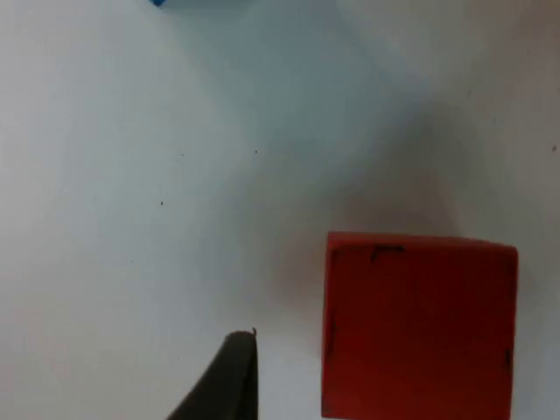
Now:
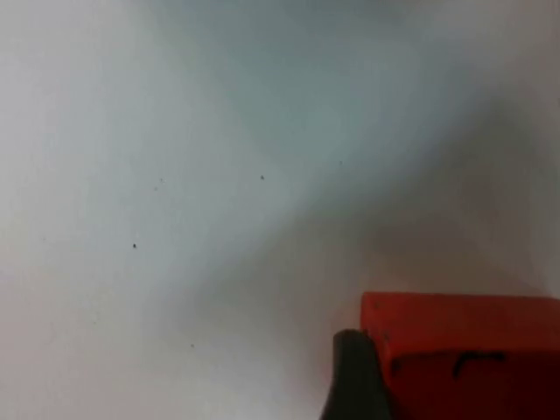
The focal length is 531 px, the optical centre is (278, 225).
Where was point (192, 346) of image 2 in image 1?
[209, 275]
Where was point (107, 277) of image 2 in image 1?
[146, 226]
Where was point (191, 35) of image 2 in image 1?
[207, 51]
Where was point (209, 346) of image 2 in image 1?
[221, 276]
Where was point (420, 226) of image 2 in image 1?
[373, 185]
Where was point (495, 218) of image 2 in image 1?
[426, 179]
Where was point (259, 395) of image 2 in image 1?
[257, 311]
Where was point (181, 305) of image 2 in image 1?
[200, 246]
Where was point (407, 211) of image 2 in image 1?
[363, 175]
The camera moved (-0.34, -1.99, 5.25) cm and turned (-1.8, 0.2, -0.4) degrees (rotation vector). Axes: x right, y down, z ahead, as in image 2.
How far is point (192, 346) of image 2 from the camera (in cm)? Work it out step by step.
Same point in image 1: (209, 275)
Lens distortion: small
With the camera's turn undone = (209, 275) rotated by (1.8, -0.2, 0.4) degrees = (207, 258)
Disparity in y = 258 - 346 = -88 px
Pixels from centre = 258 - 225 = 33 px
Depth = (focal length × move down - pixels from centre × move ahead) / disparity = (531 × (-1.99) - 33 × 5.25) / (-88) = (-1056.69 - 173.25) / (-88) = -1229.94 / (-88) = 14.0 cm
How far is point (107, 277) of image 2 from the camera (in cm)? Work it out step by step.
Same point in image 1: (146, 226)
Lens distortion: small
With the camera's turn undone = (146, 226) rotated by (1.8, -0.2, 0.4) degrees = (144, 208)
Disparity in y = 208 - 277 = -69 px
Pixels from centre = 208 - 225 = -17 px
Depth = (focal length × move down - pixels from centre × move ahead) / disparity = (531 × (-1.99) - (-17) × 5.25) / (-69) = (-1056.69 - (-89.25)) / (-69) = -967.44 / (-69) = 14.0 cm
